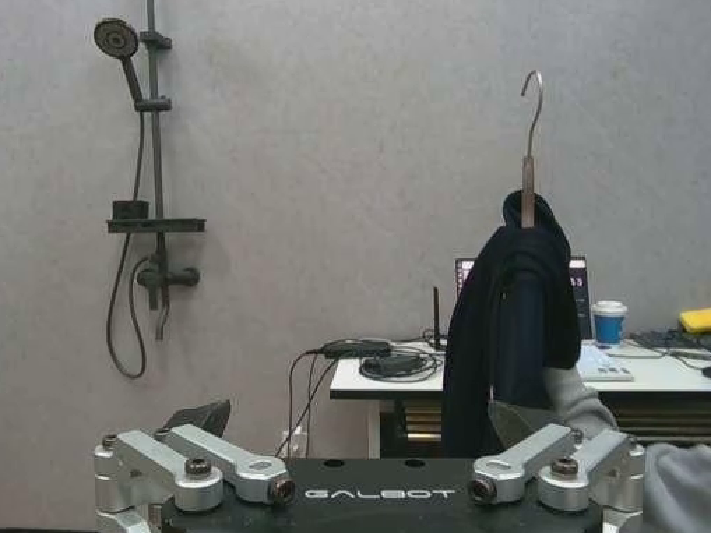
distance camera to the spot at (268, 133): 170 centimetres
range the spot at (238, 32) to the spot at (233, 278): 76 centimetres
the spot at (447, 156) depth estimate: 168 centimetres
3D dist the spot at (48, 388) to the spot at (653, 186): 204 centimetres
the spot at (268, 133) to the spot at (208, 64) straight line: 28 centimetres
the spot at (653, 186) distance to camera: 165 centimetres
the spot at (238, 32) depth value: 168 centimetres
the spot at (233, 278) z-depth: 174 centimetres
